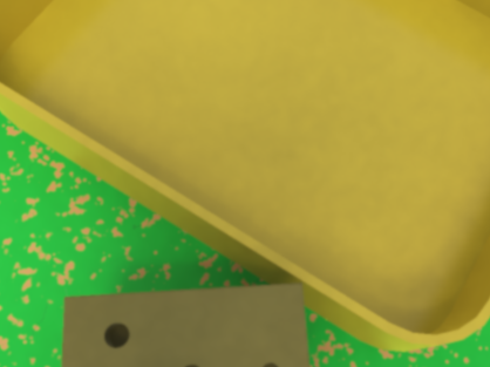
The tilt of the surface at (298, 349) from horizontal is 0°.
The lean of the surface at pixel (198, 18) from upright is 90°.
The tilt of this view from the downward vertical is 22°.
